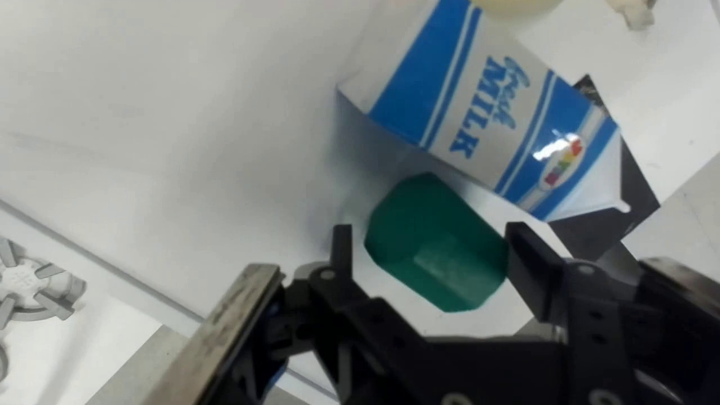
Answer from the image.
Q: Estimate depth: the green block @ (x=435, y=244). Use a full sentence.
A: The depth of the green block @ (x=435, y=244) is 0.145 metres.
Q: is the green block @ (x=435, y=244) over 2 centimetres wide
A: Yes.
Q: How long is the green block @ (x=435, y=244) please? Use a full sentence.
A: Based on the photo, the length of the green block @ (x=435, y=244) is estimated at 0.055 metres.
